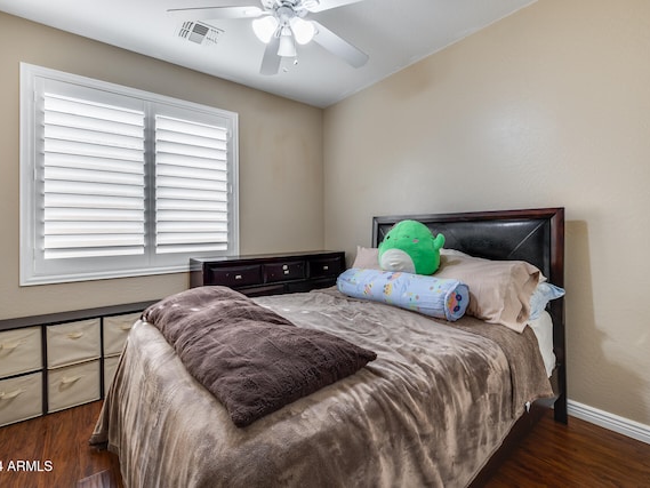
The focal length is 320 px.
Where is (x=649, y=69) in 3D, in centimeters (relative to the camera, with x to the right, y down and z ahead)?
(177, -95, 167)

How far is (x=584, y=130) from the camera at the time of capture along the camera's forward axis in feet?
6.25

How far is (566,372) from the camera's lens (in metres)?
1.95

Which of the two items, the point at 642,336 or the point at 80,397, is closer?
the point at 642,336

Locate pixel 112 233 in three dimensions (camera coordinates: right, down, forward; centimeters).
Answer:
(-170, -8, 265)

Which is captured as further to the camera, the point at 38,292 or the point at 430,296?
the point at 38,292

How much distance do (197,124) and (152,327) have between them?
2.10 metres

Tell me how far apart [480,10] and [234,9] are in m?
1.66

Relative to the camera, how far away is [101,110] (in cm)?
260

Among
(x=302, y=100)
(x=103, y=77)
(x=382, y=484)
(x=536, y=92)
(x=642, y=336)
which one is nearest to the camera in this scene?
(x=382, y=484)

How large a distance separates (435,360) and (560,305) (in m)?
1.25

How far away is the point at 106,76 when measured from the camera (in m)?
2.64

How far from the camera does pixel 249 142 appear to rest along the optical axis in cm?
342

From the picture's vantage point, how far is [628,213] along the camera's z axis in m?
1.75

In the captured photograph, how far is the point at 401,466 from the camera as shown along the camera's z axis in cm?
97

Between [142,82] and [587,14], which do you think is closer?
[587,14]

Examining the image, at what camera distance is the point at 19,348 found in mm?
2138

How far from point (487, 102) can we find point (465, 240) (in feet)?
3.48

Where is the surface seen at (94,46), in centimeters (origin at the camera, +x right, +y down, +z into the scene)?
(-181, -156, 260)

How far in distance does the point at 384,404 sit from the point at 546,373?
1.19 metres

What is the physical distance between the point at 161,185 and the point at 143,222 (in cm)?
35

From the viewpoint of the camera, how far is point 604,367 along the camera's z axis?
6.13 feet

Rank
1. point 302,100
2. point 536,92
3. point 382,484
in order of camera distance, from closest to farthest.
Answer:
1. point 382,484
2. point 536,92
3. point 302,100
